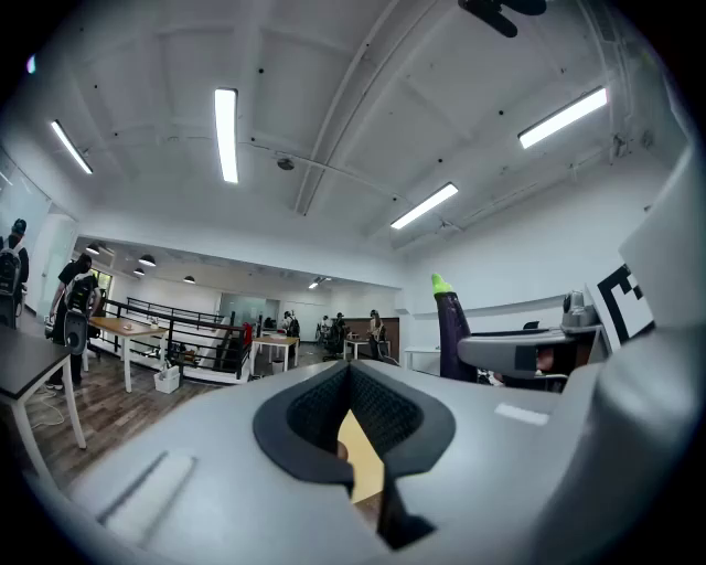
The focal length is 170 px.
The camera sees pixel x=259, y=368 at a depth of 352 cm.
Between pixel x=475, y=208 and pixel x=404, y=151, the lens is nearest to pixel x=404, y=151.
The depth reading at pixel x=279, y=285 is 610 cm.
